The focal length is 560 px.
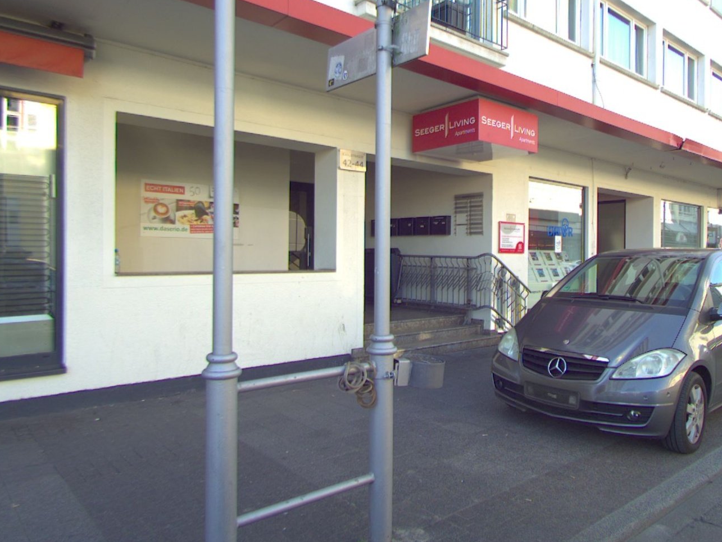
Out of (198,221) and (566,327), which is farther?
(198,221)

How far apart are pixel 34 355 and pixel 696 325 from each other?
5.60 m

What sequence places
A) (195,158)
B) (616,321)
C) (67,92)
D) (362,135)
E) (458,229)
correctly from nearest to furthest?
1. (616,321)
2. (67,92)
3. (362,135)
4. (195,158)
5. (458,229)

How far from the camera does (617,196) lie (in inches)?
523

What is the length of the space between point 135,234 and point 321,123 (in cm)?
286

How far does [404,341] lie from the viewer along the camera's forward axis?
26.3ft

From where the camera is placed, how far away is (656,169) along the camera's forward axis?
12403 mm

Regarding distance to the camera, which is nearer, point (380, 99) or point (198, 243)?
point (380, 99)

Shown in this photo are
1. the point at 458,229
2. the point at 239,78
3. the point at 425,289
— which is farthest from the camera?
the point at 425,289

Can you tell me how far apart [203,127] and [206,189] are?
1960mm

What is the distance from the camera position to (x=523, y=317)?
5.26 metres

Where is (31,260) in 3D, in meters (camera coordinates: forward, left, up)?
(5.29, 2.93, 0.10)

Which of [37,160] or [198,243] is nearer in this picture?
[37,160]

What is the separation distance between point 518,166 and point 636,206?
17.7 feet

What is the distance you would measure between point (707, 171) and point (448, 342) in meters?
8.99

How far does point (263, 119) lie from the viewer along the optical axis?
6.35 m

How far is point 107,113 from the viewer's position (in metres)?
5.42

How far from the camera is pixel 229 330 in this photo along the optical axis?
20.4 ft

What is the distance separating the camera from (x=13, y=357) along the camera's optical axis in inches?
201

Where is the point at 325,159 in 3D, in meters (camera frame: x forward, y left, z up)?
(7.22, 0.45, 1.38)

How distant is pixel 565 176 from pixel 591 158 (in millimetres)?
998

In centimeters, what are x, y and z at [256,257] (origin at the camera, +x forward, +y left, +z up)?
(857, 155, 19)

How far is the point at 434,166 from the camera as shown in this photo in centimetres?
855
